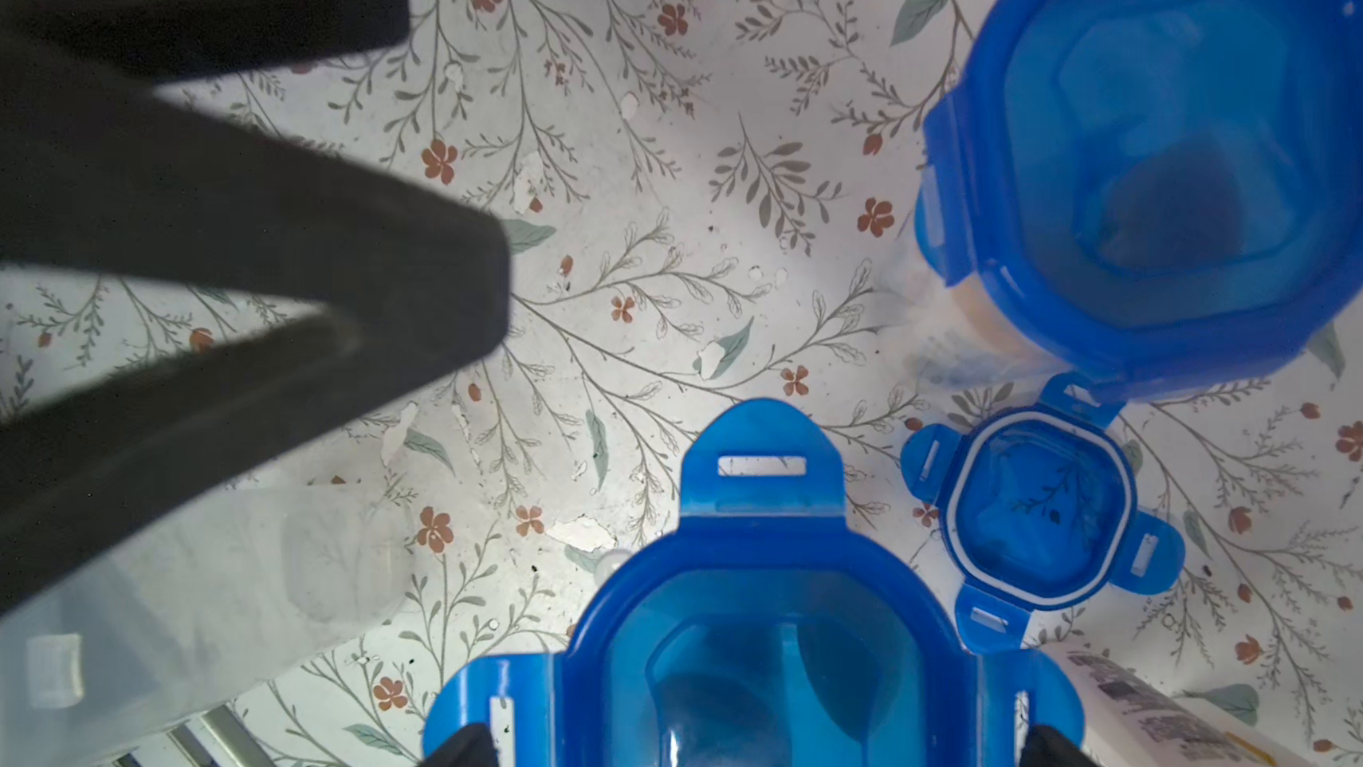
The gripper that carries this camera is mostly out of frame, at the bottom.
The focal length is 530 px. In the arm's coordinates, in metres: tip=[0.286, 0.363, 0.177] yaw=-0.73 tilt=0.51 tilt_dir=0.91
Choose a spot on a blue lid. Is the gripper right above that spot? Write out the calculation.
Blue lid: at (1028, 485)
Spot straight below the gripper: (764, 734)
Gap right in the image ≈ 0.117 m
Gap up in the image ≈ 0.044 m
Image right, in the arm's axes = (cos(yaw), sin(yaw)) = (cos(-0.73), sin(-0.73)) = (0.745, -0.667)
Image up, in the arm's axes = (-sin(yaw), cos(yaw)) = (0.667, 0.745)
Move = gap right * image right + gap up * image up = 0.117 * (0.745, -0.667) + 0.044 * (0.667, 0.745) = (0.117, -0.045) m
New position = tip + move = (0.286, 0.363) + (0.117, -0.045) = (0.403, 0.318) m
Length of the move = sqrt(0.117^2 + (-0.045)^2) = 0.125 m
Lined up (within 0.02 m)? 0.125 >= 0.02, so no
